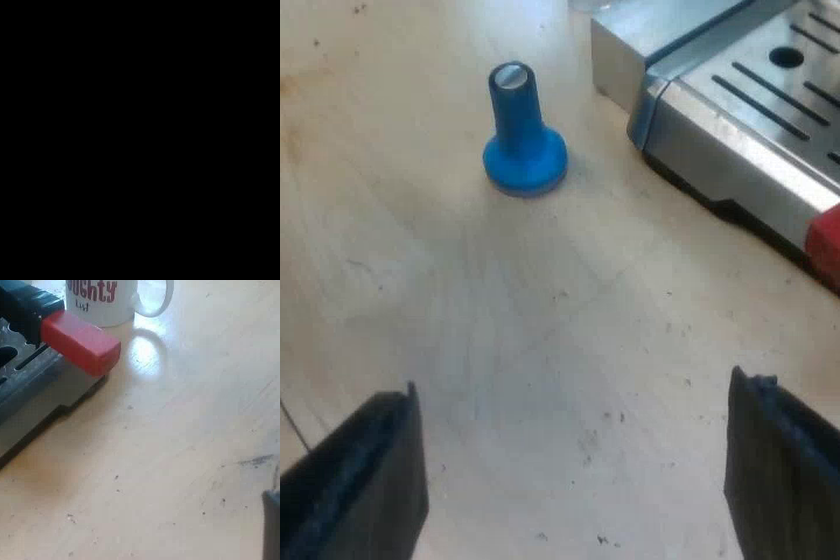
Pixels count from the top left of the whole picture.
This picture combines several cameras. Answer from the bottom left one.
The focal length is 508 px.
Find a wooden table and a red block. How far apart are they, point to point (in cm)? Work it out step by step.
Wooden table: pixel (201, 444), depth ≈ 44.0 cm
Red block: pixel (80, 343), depth ≈ 28.9 cm
Difference in the image plane ≈ 11.9 cm
Depth difference = 44.0 − 28.9 = 15.1 cm
Distance = √(difference in the image plane² + depth difference²) = √(11.9² + 15.1²) = 19.2 cm
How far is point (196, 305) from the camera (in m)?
0.607
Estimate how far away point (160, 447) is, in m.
0.436
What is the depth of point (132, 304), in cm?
56.2
